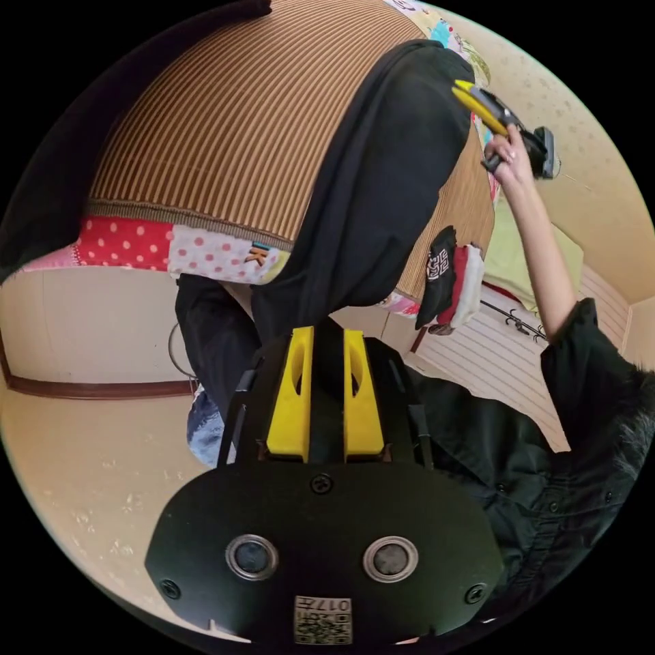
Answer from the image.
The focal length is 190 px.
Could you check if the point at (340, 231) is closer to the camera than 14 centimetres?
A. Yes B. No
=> B
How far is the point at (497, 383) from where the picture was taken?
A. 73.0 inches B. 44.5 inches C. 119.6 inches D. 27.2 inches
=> A
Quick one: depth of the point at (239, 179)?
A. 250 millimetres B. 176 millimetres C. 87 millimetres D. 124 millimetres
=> B
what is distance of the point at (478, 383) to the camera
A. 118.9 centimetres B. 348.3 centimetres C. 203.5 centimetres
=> C
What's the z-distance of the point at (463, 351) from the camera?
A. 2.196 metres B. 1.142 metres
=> A
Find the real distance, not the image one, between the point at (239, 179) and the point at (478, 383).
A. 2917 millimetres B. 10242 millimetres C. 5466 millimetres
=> A
